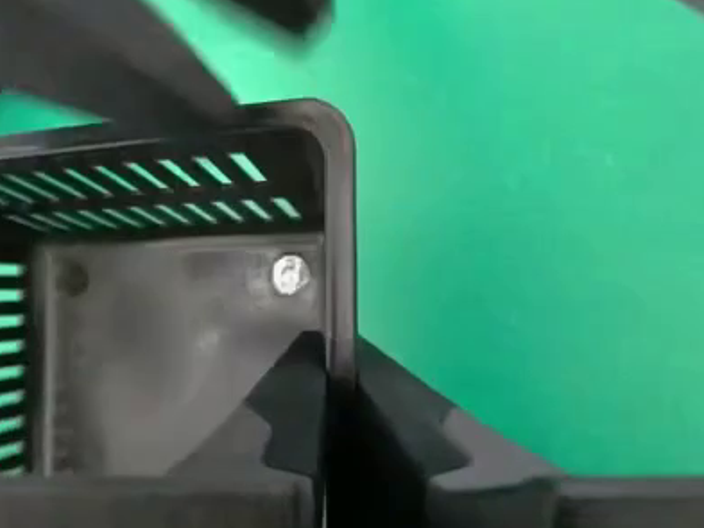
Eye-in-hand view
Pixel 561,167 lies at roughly 23.9cm from the camera.
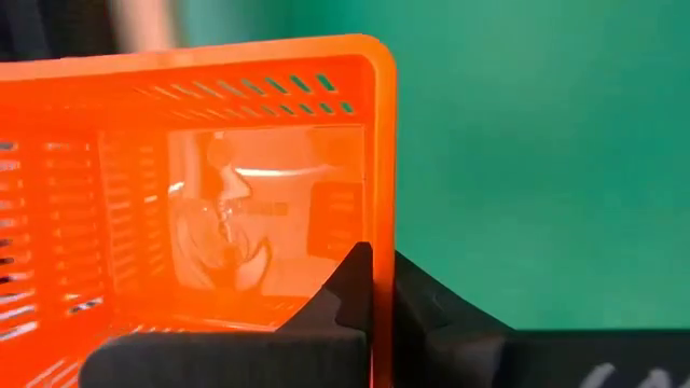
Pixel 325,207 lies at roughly 18.1cm from the camera.
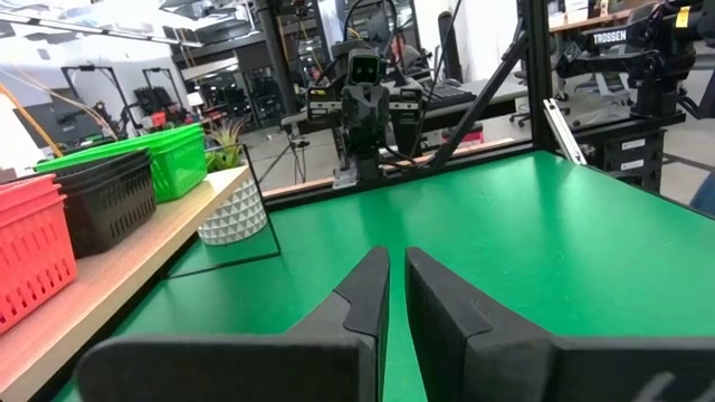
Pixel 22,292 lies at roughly 20.9cm from the camera.
